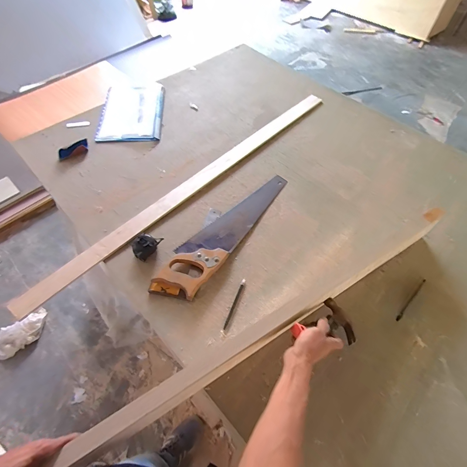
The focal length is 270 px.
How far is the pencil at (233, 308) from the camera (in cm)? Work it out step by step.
Edge pixels: (245, 279), (224, 331)
Real size parallel to the image plane: about 14.3 cm
Size in the image = sqrt((245 - 224)^2 + (331 - 279)^2) = 56 px
Depth = focal length * real size / size in the image = 270 * 14.3 / 56 = 68.9 cm
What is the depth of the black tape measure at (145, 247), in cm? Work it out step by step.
Edge pixels: (152, 235), (136, 258)
Real size parallel to the image plane: about 7.6 cm
Size in the image = sqrt((152 - 136)^2 + (258 - 235)^2) = 28 px
Depth = focal length * real size / size in the image = 270 * 7.6 / 28 = 73.3 cm
